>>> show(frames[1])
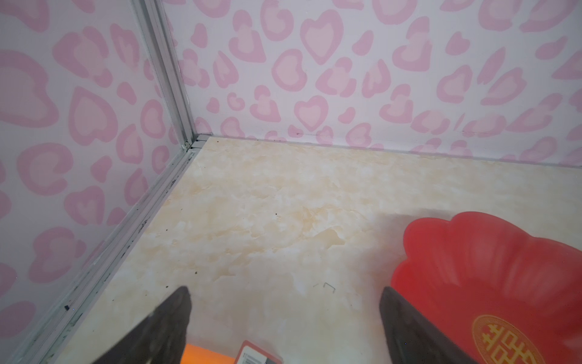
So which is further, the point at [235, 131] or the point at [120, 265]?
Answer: Looks like the point at [235, 131].
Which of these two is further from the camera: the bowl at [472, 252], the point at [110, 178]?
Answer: The point at [110, 178], I'd say.
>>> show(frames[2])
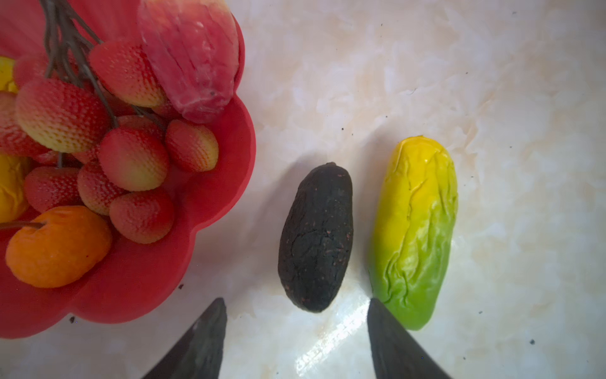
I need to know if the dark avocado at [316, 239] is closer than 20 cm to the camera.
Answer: yes
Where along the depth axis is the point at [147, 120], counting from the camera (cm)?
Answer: That's 15.9 cm.
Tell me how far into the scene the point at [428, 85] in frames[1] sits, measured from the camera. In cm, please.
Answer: Roughly 38.7 cm from the viewpoint.
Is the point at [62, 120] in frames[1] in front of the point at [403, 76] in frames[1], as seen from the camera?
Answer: yes
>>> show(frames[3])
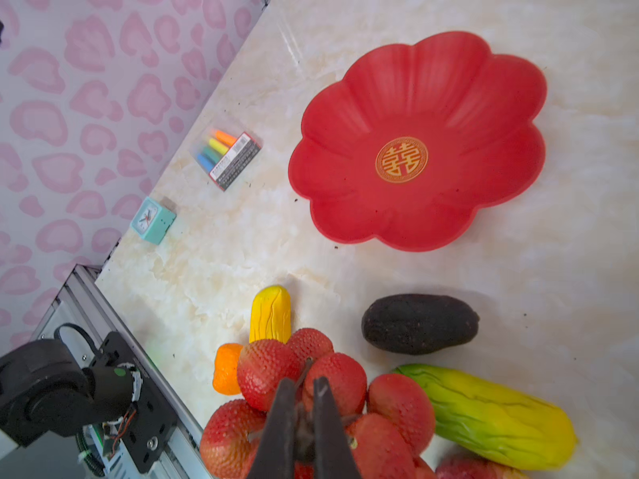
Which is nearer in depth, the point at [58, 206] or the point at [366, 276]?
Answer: I'd say the point at [366, 276].
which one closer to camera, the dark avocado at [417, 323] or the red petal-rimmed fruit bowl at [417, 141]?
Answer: I'd say the dark avocado.
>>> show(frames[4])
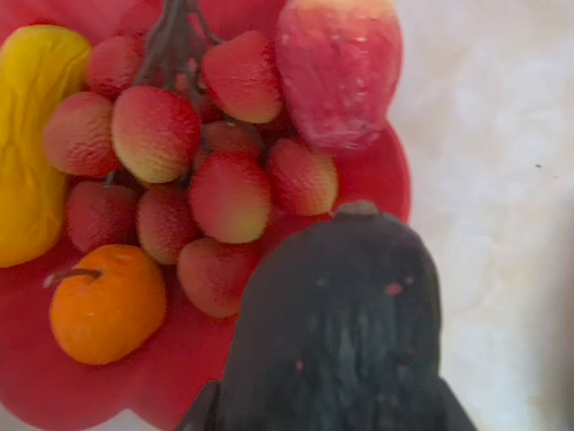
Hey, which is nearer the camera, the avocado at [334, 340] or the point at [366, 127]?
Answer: The avocado at [334, 340], by the look of it.
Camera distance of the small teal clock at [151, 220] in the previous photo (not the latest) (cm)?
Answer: Close to 43.5 cm.
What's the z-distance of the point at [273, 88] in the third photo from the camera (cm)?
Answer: 47.7 cm, roughly.
